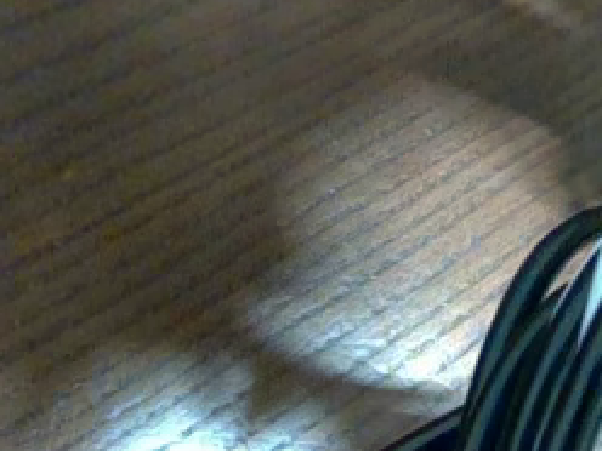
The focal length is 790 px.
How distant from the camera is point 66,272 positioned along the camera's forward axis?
123 millimetres

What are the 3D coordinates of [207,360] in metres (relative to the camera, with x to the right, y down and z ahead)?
(-0.014, 0.021, 0.129)

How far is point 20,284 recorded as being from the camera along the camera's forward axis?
0.12 m

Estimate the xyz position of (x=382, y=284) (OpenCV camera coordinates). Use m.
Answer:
(0.014, 0.010, 0.135)

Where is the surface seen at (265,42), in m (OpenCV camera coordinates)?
(-0.005, -0.028, 0.126)

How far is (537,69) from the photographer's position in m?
0.14

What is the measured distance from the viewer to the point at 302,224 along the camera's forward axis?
5.13 inches

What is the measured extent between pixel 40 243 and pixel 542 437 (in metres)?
0.08

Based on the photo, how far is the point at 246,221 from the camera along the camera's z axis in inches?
5.05

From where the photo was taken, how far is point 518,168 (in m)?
0.14

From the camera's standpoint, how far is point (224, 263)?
12.8 centimetres

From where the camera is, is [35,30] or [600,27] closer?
[35,30]

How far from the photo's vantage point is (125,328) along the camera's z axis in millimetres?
125

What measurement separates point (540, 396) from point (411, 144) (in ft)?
0.21

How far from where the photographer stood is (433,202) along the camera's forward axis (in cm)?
13.6

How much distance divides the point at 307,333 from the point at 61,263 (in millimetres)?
38

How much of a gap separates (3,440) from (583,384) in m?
0.09

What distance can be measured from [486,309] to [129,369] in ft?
0.20

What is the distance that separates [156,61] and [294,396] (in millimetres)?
56
